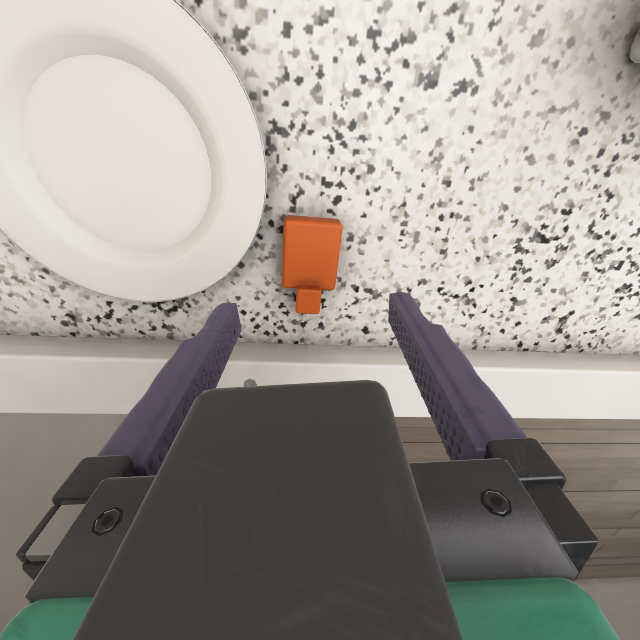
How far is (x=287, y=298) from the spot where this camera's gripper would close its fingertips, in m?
0.087

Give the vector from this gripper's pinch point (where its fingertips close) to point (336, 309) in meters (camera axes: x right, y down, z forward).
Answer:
(0.017, -0.004, 0.091)

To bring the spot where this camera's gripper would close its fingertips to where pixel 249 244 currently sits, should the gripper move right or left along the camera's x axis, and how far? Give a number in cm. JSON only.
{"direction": "left", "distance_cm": 4.5}

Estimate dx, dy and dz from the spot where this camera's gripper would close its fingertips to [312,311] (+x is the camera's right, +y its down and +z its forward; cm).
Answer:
(-0.2, -0.2, 5.9)

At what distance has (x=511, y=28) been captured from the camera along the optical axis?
0.580 ft

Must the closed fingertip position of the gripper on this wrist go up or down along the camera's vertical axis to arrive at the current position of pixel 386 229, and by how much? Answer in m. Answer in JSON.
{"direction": "up", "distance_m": 0.062}

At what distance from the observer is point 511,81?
18.9cm

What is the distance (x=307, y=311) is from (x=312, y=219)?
64 mm

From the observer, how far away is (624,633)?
249.3cm

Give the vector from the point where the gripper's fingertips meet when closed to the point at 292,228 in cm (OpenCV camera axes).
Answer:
(-1.5, -5.7, 3.8)

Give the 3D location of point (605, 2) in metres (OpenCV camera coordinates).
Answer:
(0.160, -0.178, 0.174)

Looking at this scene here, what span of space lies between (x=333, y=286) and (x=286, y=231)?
0.171 feet

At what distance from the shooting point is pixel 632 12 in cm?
17.7

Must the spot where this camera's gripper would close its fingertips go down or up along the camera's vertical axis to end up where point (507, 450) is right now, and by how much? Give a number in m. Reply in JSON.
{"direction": "down", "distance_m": 0.035}

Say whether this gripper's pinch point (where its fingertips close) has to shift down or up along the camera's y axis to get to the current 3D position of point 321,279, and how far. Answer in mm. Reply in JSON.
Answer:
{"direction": "up", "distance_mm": 25}

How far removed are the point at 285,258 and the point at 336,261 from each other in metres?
0.036

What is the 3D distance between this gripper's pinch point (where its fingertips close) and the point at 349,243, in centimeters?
8.7

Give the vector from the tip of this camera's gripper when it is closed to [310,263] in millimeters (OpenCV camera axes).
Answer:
(-3, -36, 51)

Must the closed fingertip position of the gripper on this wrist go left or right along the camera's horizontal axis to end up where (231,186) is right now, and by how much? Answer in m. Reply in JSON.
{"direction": "left", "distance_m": 0.052}

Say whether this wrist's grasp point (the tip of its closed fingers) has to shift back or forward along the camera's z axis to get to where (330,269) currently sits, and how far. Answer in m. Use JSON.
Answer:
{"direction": "forward", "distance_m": 0.054}
